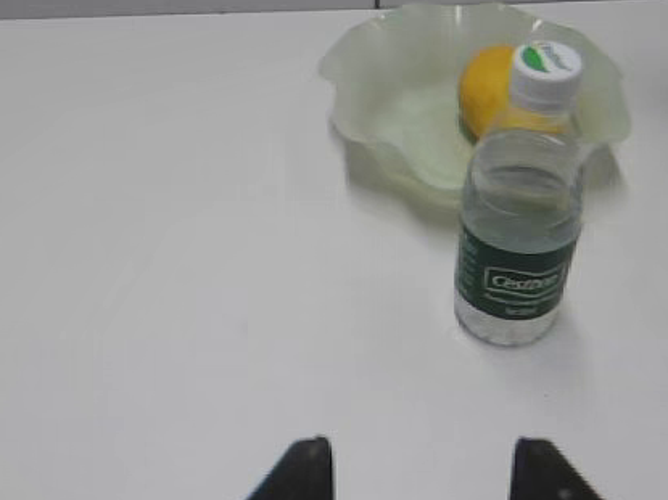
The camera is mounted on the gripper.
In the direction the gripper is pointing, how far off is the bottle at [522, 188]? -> approximately 0.262 m
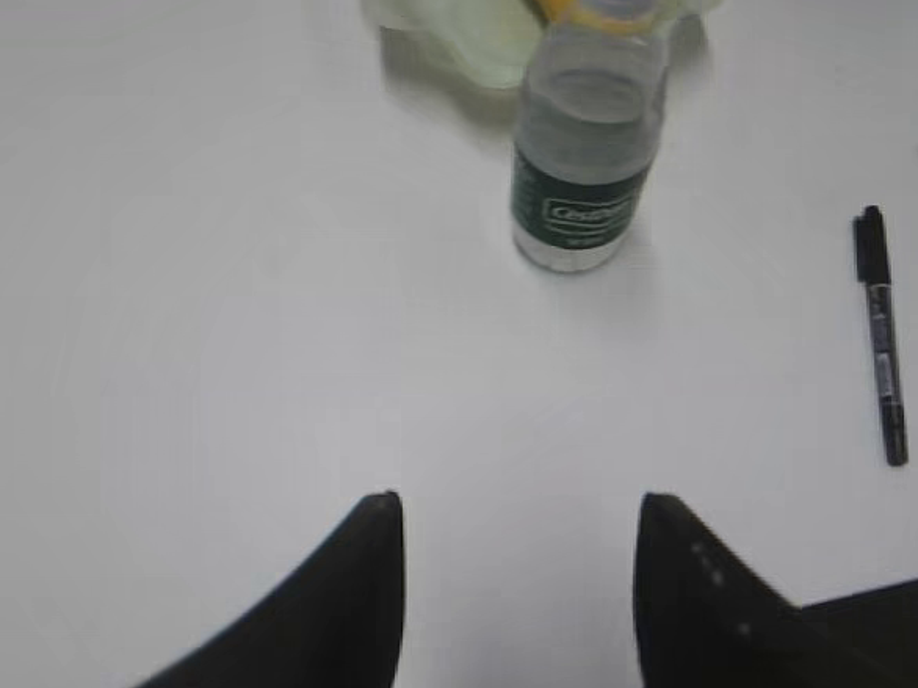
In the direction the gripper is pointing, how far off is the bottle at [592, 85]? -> approximately 0.197 m
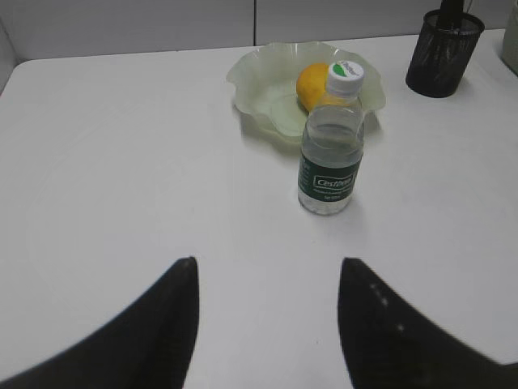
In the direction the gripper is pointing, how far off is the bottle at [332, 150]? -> approximately 0.261 m
